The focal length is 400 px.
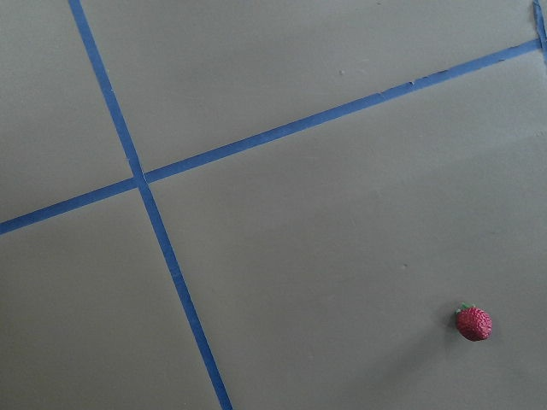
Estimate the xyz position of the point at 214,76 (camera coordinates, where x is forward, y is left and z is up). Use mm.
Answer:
(360, 54, 119)

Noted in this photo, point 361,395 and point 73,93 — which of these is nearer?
point 73,93

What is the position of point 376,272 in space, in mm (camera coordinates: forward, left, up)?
(378, -97, -62)

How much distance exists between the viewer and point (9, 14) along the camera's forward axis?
348mm

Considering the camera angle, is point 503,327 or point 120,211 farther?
point 503,327

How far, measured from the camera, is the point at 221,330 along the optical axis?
14.68 inches

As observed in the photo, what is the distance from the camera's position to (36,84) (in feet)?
1.16

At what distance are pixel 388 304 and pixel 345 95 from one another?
0.662ft

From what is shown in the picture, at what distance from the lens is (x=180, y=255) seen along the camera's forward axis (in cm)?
36.7

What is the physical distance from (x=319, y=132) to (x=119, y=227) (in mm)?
203

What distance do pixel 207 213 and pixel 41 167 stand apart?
15.3 cm

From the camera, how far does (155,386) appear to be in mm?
372

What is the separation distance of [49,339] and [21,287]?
54mm

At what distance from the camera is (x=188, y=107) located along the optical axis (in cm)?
36.0

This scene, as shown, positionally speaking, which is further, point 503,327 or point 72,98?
point 503,327

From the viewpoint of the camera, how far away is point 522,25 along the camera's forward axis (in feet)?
1.22

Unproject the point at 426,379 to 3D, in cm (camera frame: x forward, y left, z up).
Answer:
(38.7, -14.9, -16.8)

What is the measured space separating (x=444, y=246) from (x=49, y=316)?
1.225ft

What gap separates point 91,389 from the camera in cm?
36.9

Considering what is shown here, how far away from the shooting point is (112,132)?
35.8cm

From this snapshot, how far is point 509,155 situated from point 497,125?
3.0cm
